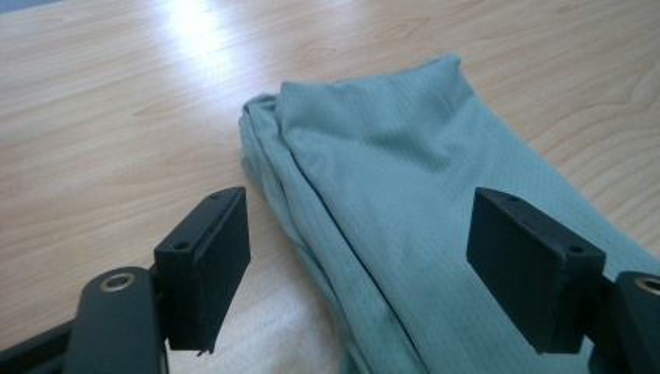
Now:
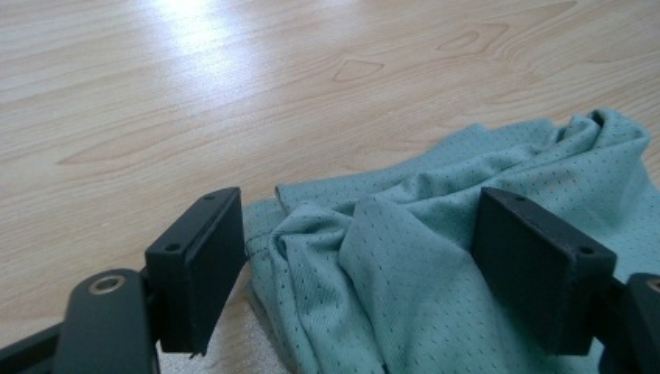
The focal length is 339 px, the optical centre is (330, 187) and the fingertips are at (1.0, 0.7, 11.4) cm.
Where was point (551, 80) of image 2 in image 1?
[453, 51]
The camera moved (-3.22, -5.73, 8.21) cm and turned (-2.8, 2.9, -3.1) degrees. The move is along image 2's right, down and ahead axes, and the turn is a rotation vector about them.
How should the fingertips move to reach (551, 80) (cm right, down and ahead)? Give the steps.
In image 1: (453, 51)
Lens distortion: small
Without the rotation = (453, 51) rotated by (2.8, -2.9, 3.1) degrees = (444, 40)
Shift in x = 444 - 551 = -107 px
Pixels from centre = 444 - 330 = 114 px
Depth = (focal length · move right - pixels from centre · move ahead) / shift = (339 · (-3.22) - 114 · 8.21) / (-107) = (-1091.58 - 935.94) / (-107) = -2027.52 / (-107) = 18.9 cm
Right of the camera ≈ 12.5 cm
Down from the camera ≈ -6.1 cm
Offset = (right, down, depth) - fingertips = (12.5, -6.1, 18.9) - (1.0, 0.7, 11.4) = (11.5, -6.8, 7.5) cm
Between the fingers? no
